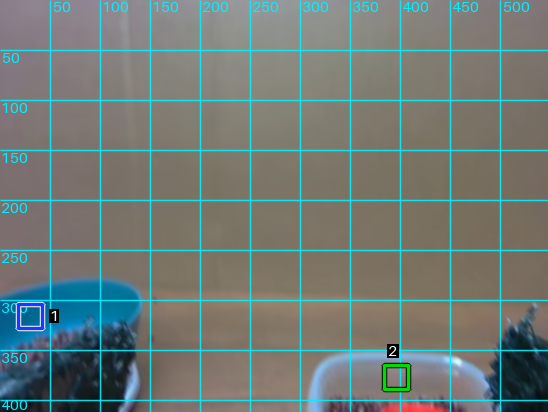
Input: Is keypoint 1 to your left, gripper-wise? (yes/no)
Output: yes
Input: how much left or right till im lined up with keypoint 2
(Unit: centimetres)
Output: 7.5cm to the right
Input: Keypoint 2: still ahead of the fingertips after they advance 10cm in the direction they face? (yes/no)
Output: yes
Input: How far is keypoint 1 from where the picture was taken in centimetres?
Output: approximately 40.6cm
